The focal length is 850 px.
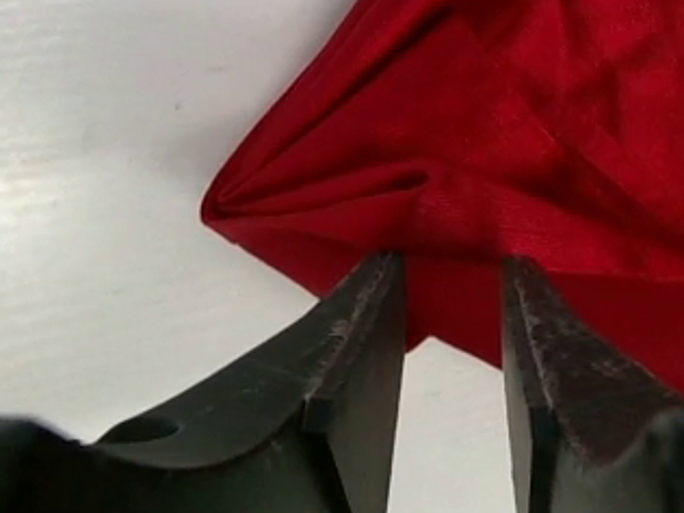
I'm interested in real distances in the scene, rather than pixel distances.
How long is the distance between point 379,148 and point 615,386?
4.79 inches

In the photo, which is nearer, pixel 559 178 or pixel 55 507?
pixel 55 507

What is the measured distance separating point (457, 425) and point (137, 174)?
11.6 centimetres

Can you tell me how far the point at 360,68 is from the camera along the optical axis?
0.185 m

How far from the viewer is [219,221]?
0.198m

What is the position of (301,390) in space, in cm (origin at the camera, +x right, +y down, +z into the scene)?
(-0.4, 1.3, 9.0)

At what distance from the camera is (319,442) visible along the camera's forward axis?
3.39 inches

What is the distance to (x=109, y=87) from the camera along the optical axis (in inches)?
7.15

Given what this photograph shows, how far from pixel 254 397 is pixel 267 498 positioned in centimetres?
2.1

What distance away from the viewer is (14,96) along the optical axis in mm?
179

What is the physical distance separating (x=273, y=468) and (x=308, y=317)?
1.74 inches

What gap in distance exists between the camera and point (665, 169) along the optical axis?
21.5 centimetres

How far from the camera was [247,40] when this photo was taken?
7.13 inches

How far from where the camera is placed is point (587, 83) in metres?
0.200

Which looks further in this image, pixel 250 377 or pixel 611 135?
pixel 611 135

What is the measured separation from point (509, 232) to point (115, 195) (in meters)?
0.093

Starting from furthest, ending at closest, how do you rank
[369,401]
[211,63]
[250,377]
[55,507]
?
[211,63] > [369,401] > [250,377] > [55,507]

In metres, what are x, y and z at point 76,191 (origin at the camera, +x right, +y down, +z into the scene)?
(-0.056, -0.014, 0.192)

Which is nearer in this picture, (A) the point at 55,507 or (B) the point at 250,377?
(A) the point at 55,507

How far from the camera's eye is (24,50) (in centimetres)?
17.5

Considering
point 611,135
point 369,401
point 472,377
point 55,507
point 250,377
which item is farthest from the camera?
point 472,377

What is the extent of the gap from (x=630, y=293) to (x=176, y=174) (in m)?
0.126

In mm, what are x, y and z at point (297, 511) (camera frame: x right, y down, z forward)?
(-4, 22, 78)
